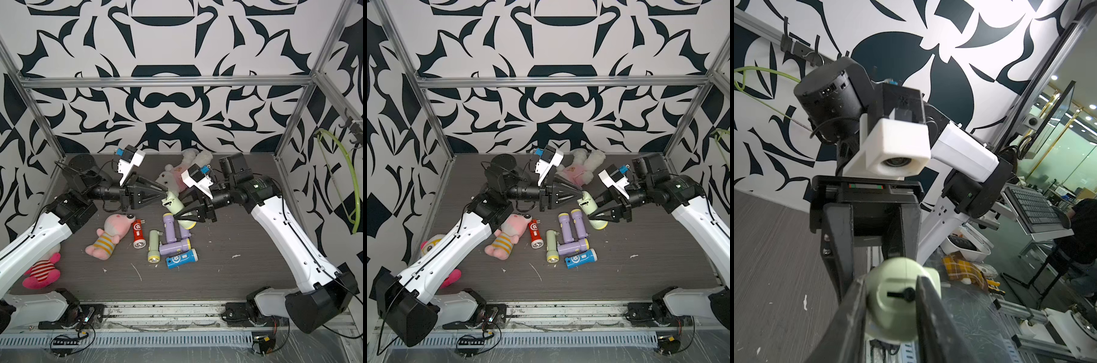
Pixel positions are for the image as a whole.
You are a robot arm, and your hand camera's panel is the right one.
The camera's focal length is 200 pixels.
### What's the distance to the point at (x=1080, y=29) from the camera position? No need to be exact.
Approx. 63 centimetres.

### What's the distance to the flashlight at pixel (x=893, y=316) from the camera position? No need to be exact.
Approx. 9 centimetres.

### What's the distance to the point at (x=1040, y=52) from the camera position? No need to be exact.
Approx. 67 centimetres.

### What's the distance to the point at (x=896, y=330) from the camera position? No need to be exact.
Approx. 9 centimetres.

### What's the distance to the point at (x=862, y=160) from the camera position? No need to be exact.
Approx. 14 centimetres.

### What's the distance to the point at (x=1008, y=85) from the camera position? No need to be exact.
Approx. 69 centimetres.

